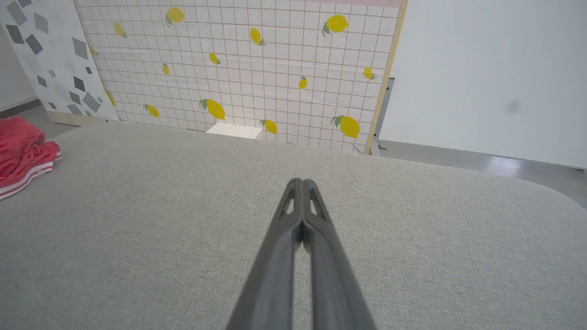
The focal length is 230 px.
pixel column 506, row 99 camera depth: 89.0 centimeters
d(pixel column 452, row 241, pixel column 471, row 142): 99.4 centimeters
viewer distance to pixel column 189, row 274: 22.5 centimeters
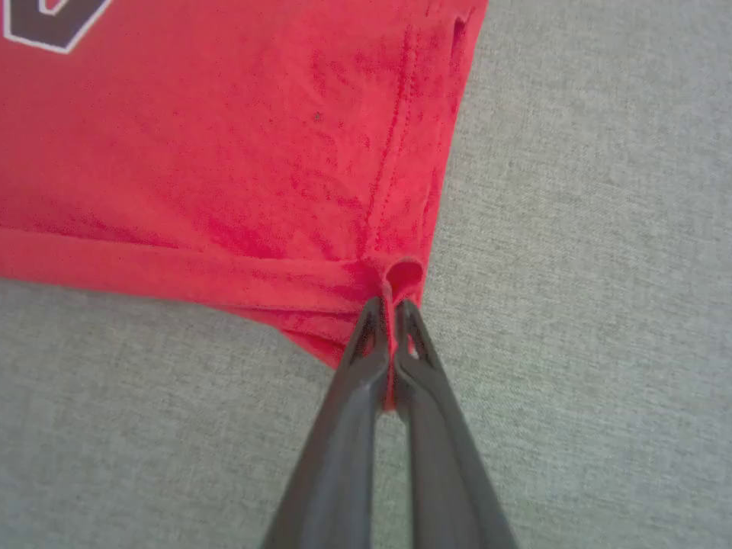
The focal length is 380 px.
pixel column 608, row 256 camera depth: 12.5 centimeters
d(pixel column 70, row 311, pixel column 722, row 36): 29.1 centimeters
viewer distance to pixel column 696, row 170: 13.6 centimeters
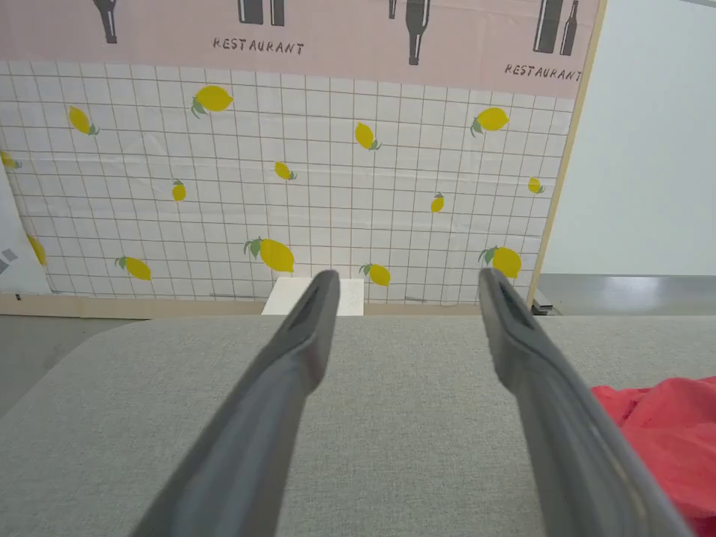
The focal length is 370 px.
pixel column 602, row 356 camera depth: 37.2 centimeters
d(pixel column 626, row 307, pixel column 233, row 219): 124.9 centimeters
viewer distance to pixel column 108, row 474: 27.1 centimeters
